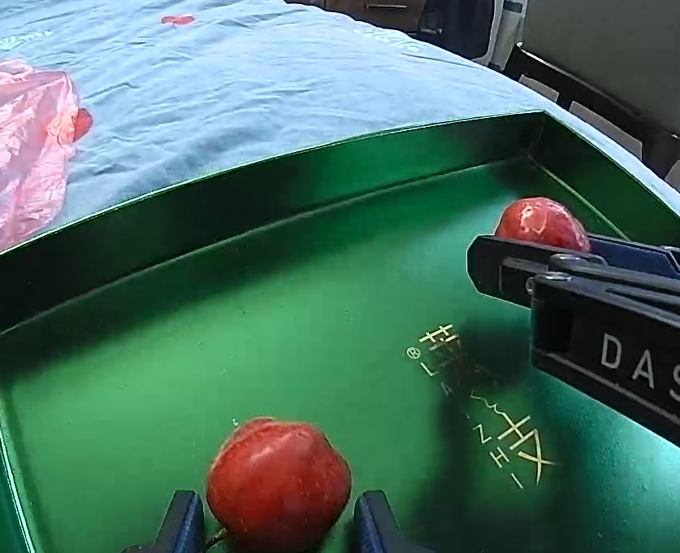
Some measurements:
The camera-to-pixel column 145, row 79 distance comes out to 33 cm.
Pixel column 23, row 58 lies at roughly 40 cm from the camera.
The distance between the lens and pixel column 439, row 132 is 23 cm.
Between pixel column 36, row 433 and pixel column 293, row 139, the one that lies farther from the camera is pixel column 293, row 139.
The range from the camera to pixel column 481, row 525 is 12 cm.
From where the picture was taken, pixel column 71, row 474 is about 12 cm away.
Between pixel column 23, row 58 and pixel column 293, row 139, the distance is 35 cm.
